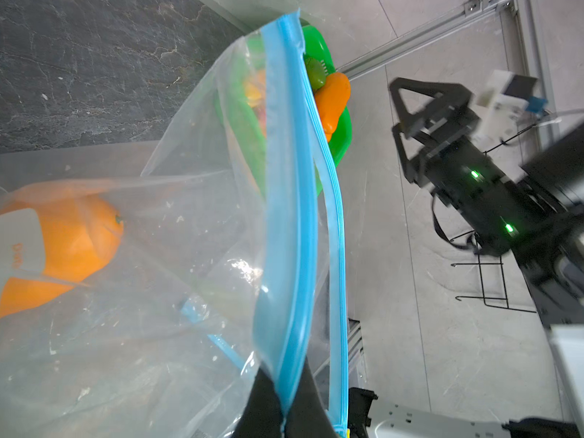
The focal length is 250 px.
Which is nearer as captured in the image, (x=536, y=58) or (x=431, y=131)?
(x=431, y=131)

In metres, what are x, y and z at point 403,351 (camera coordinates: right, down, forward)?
(0.325, 0.362, 0.746)

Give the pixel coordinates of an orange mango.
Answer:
(58, 246)

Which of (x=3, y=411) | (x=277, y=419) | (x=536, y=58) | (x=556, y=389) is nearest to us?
(x=277, y=419)

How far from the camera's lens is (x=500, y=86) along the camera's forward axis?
0.855 feet

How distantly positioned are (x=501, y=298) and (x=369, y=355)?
398mm

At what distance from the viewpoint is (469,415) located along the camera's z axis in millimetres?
661

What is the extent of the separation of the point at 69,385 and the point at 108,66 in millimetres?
333

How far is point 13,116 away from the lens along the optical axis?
220 mm

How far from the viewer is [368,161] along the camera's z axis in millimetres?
763

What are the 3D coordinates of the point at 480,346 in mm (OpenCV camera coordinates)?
(465, 295, 636)

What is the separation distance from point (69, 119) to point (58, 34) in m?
0.087

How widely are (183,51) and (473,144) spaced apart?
420 mm

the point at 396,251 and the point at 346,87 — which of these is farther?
the point at 396,251

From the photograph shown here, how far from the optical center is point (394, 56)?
682mm

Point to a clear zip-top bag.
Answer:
(199, 227)

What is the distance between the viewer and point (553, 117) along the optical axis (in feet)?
1.674

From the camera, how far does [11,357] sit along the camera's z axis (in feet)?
0.693

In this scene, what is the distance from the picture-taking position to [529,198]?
0.773 ft
